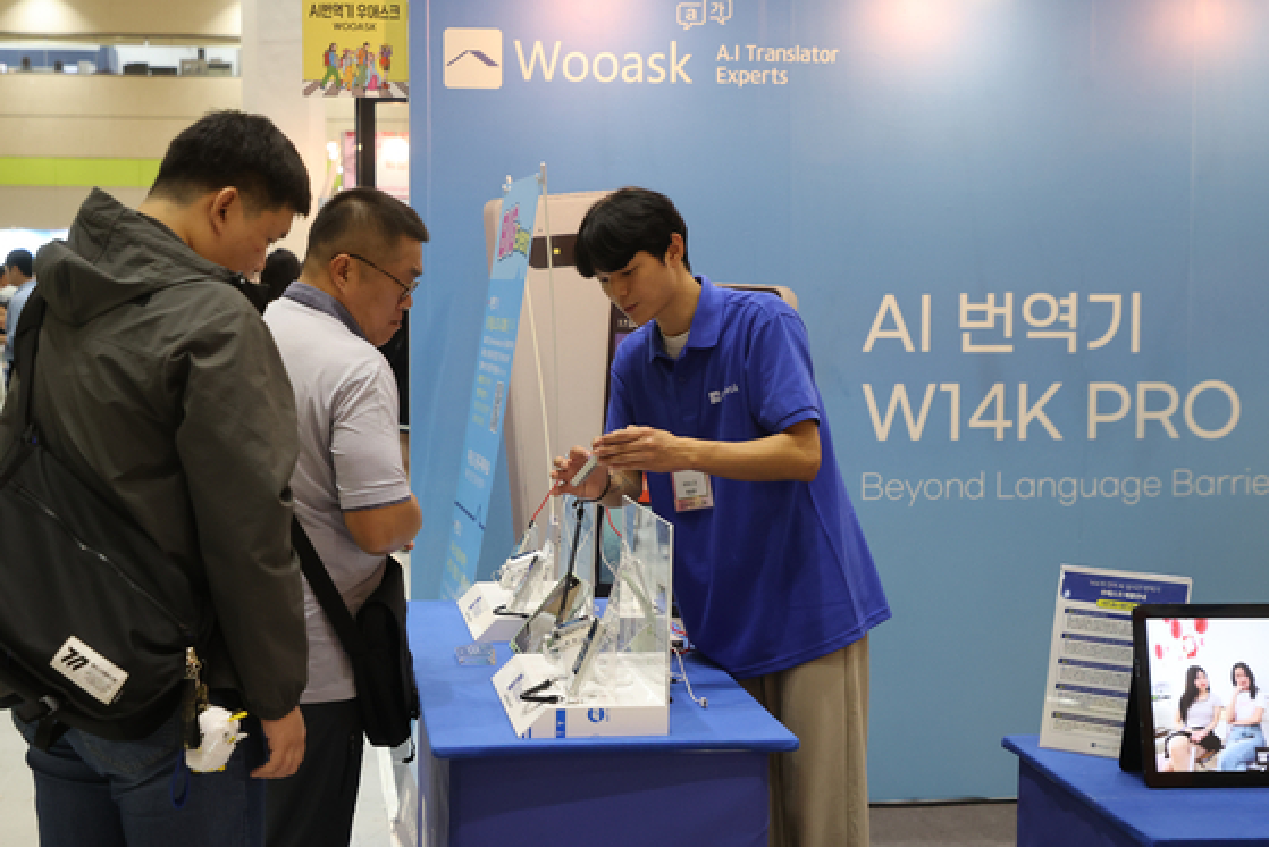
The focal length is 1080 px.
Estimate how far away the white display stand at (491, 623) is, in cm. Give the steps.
Edges: (474, 583), (508, 642)
Physical size ≈ 14.2 cm
Size in pixels = √((508 − 474)² + (642 − 583)²) = 68 px
Distance from the camera = focal length × physical size / size in pixels = 1080 × 14.2 / 68 = 225.5 cm
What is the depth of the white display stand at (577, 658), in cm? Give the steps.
Edges: (631, 505), (631, 736)
Physical size ≈ 36.8 cm
Size in pixels = 736 − 505 = 231 px
Distance from the camera = focal length × physical size / size in pixels = 1080 × 36.8 / 231 = 172.1 cm
